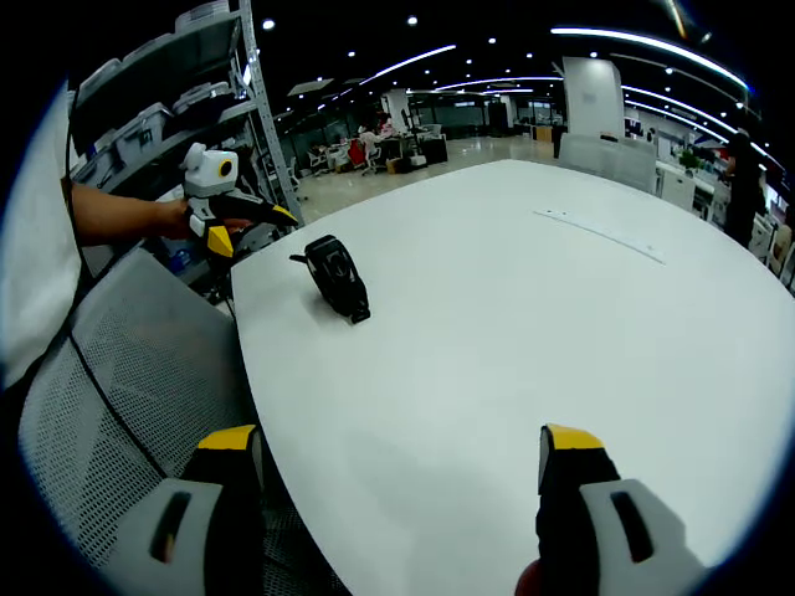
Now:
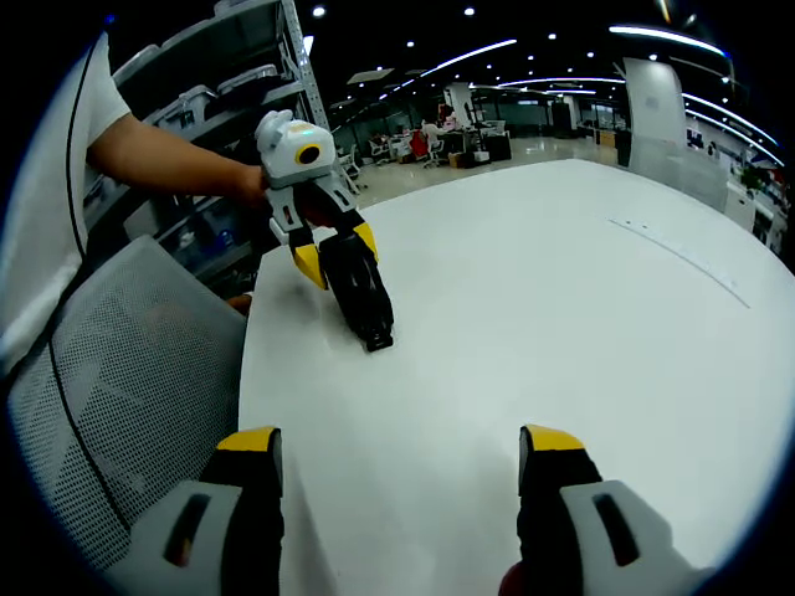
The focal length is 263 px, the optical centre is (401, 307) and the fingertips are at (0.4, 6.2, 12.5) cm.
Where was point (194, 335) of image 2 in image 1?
[193, 338]
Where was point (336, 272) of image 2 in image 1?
[322, 268]
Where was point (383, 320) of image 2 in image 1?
[362, 302]
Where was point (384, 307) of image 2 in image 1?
[362, 293]
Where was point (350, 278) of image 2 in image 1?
[336, 269]
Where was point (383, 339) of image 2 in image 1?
[364, 314]
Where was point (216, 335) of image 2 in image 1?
[212, 337]
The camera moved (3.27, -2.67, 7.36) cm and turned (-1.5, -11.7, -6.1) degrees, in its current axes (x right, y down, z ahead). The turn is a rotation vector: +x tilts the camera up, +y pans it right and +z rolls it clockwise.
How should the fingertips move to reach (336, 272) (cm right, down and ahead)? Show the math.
Match in image 1: (322, 268)
Lens distortion: small
Without the rotation = (322, 268) rotated by (1.5, 11.7, 6.1) degrees = (382, 257)
Parallax in x = 382 - 336 = 46 px
Pixels from centre = 382 - 401 = -19 px
Depth = (focal length · move right - pixels from centre · move ahead) / parallax = (263 · 3.27 - (-19) · 7.36) / 46 = (860.01 - (-139.84)) / 46 = 999.85 / 46 = 21.7 cm
Right of the camera ≈ -5.6 cm
Down from the camera ≈ -3.0 cm
From the fingertips = (right, down, depth) - fingertips = (-5.6, -3.0, 21.7) - (0.4, 6.2, 12.5) = (-6.0, -9.2, 9.2) cm
Would closing now pinch that exact spot? no
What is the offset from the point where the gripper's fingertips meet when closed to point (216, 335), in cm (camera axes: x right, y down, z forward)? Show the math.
Match in image 1: (212, 337)
Lens distortion: large, but it mostly cancels out here
Without the rotation = (212, 337) rotated by (1.5, 11.7, 6.1) degrees = (283, 312)
Parallax in x = 283 - 216 = 67 px
Pixels from centre = 283 - 401 = -118 px
Depth = (focal length · move right - pixels from centre · move ahead) / parallax = (263 · 3.27 - (-118) · 7.36) / 67 = (860.01 - (-868.48)) / 67 = 1728.49 / 67 = 25.8 cm
Right of the camera ≈ -22.3 cm
Down from the camera ≈ 3.4 cm
From the fingertips = (right, down, depth) - fingertips = (-22.3, 3.4, 25.8) - (0.4, 6.2, 12.5) = (-22.7, -2.8, 13.3) cm
Would closing now pinch that exact spot? no
